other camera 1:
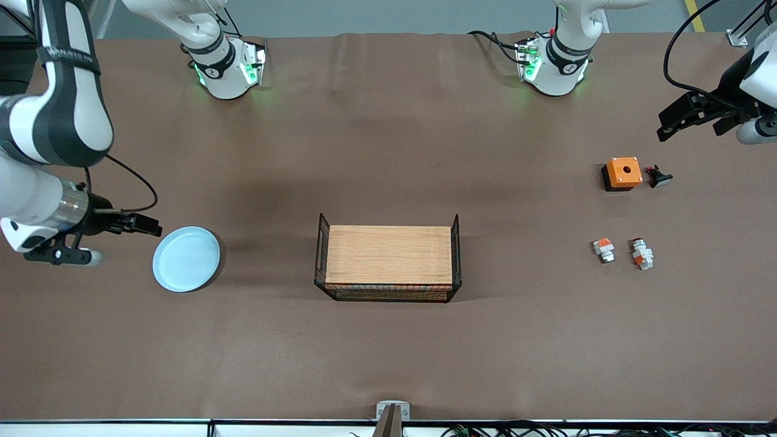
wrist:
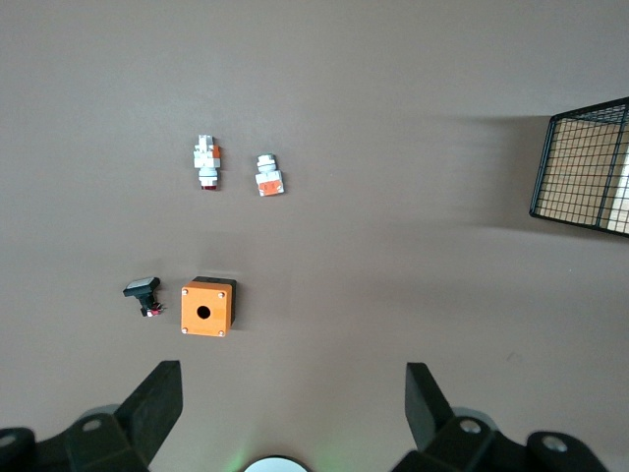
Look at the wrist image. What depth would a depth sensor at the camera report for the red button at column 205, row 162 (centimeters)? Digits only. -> 57.9
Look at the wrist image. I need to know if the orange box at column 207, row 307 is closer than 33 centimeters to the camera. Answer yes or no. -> No.
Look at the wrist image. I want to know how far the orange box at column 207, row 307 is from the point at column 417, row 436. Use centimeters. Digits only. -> 50.7
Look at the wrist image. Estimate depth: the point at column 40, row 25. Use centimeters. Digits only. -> 58.6
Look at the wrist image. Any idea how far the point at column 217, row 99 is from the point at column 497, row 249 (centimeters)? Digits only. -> 51.2
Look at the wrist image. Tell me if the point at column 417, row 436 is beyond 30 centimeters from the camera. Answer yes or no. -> No.
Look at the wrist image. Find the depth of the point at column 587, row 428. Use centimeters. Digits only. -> 67.7
